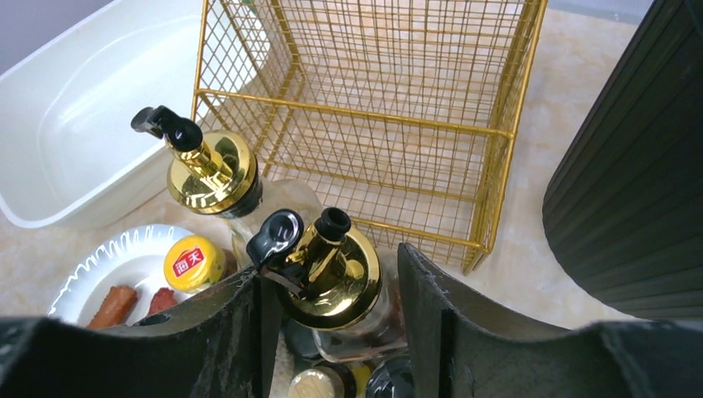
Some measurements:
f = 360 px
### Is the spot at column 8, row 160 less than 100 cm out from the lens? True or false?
True.

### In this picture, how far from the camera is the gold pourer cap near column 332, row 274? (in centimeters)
Around 10.3 cm.

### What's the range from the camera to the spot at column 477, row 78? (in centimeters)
Around 44.6 cm.

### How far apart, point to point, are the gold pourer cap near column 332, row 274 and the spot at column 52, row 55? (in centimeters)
Around 60.2 cm.

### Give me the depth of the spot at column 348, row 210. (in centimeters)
Around 40.6 cm.

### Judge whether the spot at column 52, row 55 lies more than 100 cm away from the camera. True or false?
False.

